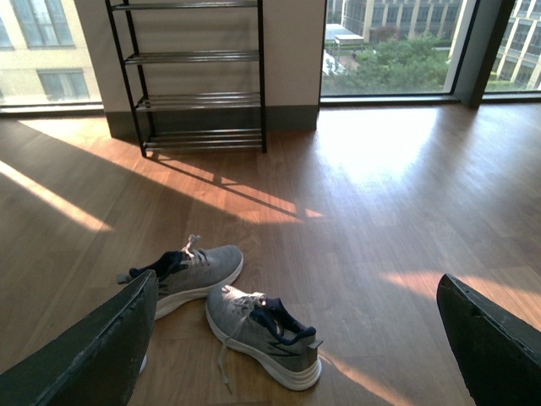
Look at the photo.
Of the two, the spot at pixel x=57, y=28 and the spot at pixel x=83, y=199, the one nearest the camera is the spot at pixel x=83, y=199.
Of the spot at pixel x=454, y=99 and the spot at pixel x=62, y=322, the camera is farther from the spot at pixel x=454, y=99.
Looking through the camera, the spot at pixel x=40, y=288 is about 722 mm away.
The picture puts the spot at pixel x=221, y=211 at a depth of 958 mm.
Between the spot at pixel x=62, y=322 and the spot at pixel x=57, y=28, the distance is 1382 mm.
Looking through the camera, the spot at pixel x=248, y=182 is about 1099 mm away.
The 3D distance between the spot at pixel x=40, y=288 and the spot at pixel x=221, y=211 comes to 461 mm.
